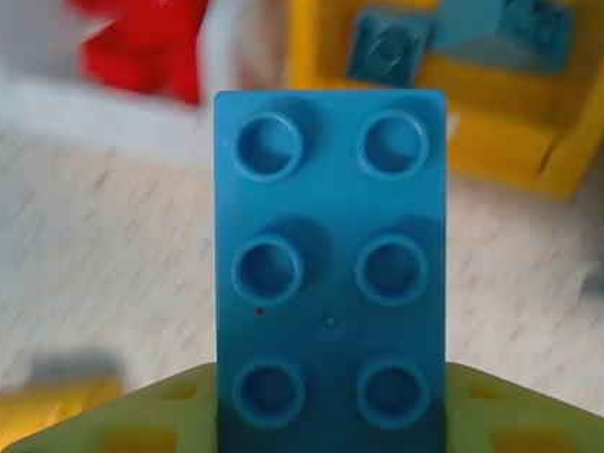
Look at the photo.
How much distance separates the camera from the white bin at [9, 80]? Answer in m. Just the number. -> 0.245
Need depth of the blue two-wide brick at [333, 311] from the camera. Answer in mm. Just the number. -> 75
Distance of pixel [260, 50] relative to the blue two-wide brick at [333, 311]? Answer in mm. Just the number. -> 180
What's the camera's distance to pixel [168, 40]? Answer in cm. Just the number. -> 25.0
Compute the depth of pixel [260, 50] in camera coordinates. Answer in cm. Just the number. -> 23.2
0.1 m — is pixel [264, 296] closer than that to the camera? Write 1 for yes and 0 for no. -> 1
